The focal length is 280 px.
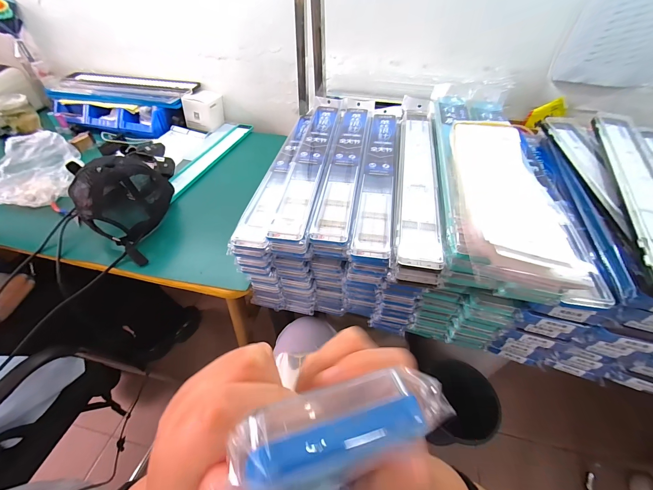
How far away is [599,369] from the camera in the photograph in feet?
1.42

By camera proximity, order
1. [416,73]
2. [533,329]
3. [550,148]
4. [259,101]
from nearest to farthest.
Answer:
[533,329] → [550,148] → [416,73] → [259,101]

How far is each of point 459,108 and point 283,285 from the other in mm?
476

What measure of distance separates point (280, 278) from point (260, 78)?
68.8 centimetres

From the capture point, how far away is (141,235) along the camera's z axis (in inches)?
22.63

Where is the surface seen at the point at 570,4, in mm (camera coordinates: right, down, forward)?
(520, -511, 602)

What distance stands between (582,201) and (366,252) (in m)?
0.34

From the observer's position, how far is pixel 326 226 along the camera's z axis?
41.9 centimetres

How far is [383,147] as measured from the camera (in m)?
0.55

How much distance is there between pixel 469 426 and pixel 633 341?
2.799 feet

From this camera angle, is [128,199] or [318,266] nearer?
[318,266]

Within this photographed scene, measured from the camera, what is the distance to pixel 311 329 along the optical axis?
1.973 ft

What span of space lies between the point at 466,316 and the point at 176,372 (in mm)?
1144

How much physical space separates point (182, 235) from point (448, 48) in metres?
0.84

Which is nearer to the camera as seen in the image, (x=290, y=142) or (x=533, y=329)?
(x=533, y=329)

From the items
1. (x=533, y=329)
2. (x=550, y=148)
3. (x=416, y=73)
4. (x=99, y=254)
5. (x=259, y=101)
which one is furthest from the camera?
(x=259, y=101)

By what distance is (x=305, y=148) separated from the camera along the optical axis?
54.6 cm

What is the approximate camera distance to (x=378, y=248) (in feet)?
1.28

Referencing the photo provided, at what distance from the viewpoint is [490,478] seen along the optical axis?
3.067ft

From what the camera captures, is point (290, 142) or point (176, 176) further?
point (176, 176)

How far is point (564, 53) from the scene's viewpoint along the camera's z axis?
0.64 m

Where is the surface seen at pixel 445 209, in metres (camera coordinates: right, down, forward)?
(0.156, -0.047, 0.371)

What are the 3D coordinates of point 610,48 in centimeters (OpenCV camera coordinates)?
(61.9, -42.9, 61.7)
